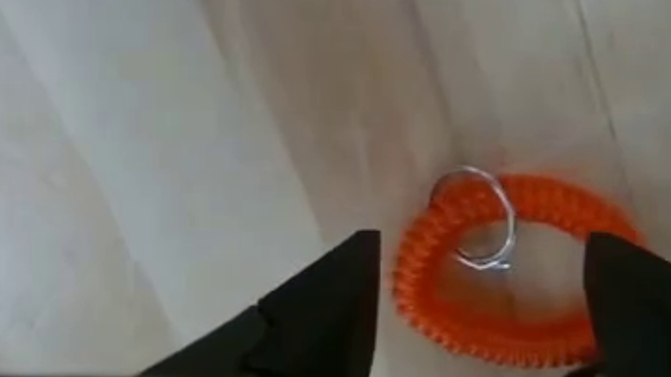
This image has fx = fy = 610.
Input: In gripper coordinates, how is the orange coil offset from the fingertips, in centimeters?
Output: 0.7 to the right / 3.1 down / 1.5 forward
